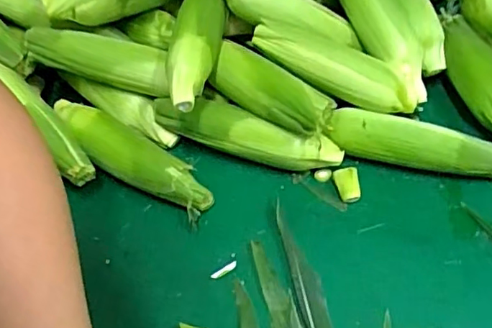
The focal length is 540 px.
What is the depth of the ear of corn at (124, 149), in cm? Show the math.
Endpoints: (54, 107), (212, 205)
Real size ~ 21.8 cm
Size in pixels = sqrt((212 - 54)**2 + (205 - 107)**2) = 186 px
Distance from the camera = focal length * real size / size in pixels = 540 * 21.8 / 186 = 63.3 cm
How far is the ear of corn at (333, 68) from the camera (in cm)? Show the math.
Endpoints: (254, 31), (416, 104)
Real size ~ 20.3 cm
Size in pixels = sqrt((416 - 254)**2 + (104 - 31)**2) = 178 px
Distance from the camera = focal length * real size / size in pixels = 540 * 20.3 / 178 = 61.6 cm
